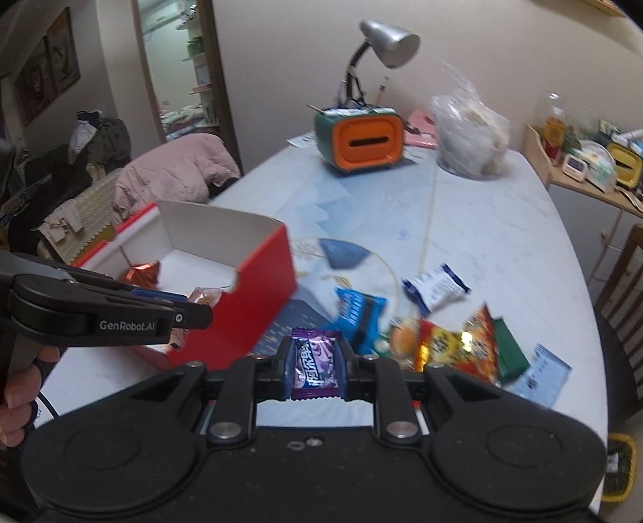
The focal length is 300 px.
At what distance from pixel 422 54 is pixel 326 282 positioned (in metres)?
0.93

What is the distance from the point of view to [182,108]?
11.676 ft

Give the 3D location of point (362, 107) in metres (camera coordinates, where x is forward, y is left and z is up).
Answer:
(0.662, -0.117, 0.417)

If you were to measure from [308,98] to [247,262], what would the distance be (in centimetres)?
103.8

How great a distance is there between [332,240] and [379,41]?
606 mm

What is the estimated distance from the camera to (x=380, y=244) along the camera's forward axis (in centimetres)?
48.8

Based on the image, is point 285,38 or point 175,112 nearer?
point 285,38

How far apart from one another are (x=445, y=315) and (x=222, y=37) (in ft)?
4.61

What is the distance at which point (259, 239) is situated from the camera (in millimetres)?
404

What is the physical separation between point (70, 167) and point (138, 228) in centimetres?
190.7

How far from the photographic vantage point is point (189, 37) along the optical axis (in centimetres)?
221.3

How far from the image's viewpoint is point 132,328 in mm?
120

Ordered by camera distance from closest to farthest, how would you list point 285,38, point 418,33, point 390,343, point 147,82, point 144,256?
point 390,343
point 144,256
point 418,33
point 285,38
point 147,82

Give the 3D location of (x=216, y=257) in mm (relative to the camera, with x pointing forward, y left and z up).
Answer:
(481, 166, 27)

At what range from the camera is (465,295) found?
14.85 inches

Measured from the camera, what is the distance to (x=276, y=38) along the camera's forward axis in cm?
93.2

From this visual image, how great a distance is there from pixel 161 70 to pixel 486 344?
412.7 centimetres

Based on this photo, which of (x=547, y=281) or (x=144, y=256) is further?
(x=144, y=256)

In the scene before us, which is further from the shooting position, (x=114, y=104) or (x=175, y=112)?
(x=175, y=112)

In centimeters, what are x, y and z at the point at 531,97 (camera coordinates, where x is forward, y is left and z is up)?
(70.0, -75.1, 61.2)

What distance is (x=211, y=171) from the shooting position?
1110 millimetres

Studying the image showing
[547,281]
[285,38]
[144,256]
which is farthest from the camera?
[285,38]

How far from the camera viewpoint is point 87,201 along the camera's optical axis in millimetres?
1398
